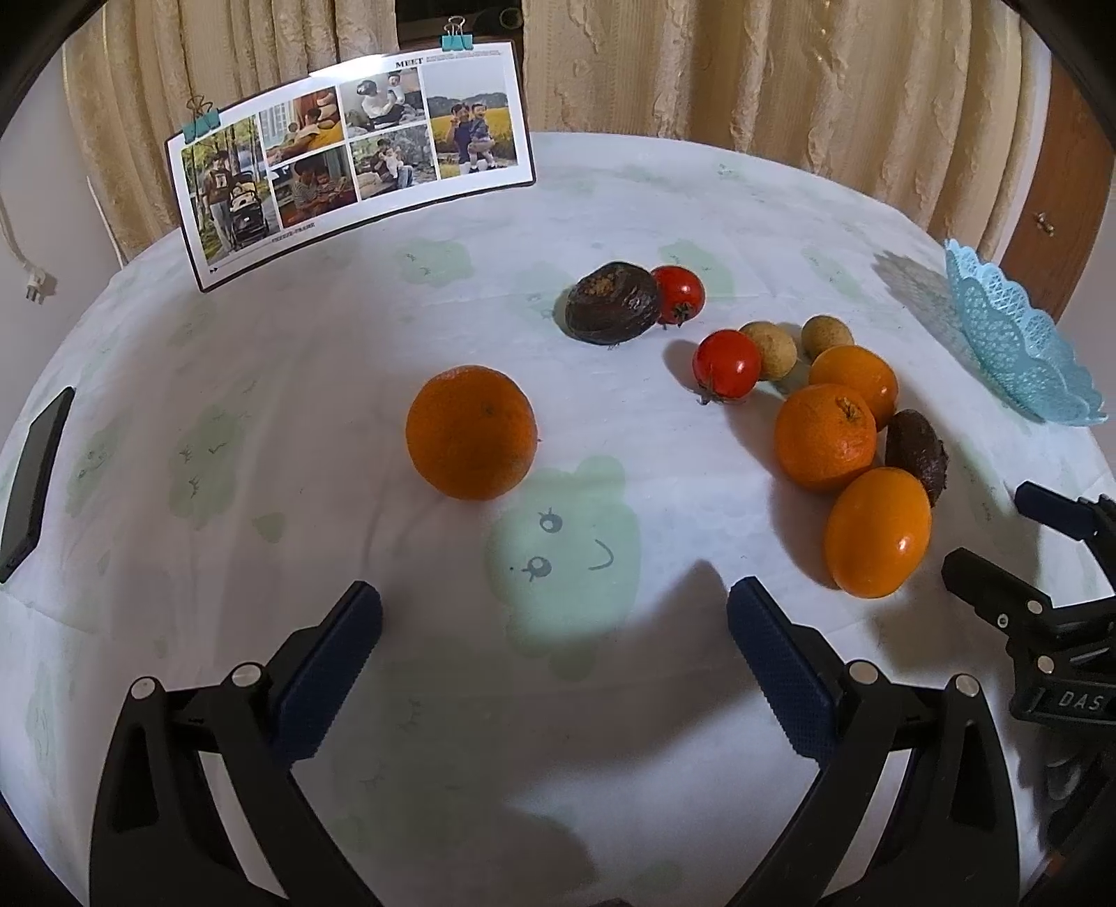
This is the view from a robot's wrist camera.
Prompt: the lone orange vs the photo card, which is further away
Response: It would be the photo card.

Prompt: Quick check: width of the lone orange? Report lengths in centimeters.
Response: Best guess: 4 cm.

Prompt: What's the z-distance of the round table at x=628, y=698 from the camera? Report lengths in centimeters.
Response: Roughly 10 cm.

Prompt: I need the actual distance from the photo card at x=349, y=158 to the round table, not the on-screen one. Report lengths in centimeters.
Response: It comes to 37 cm.

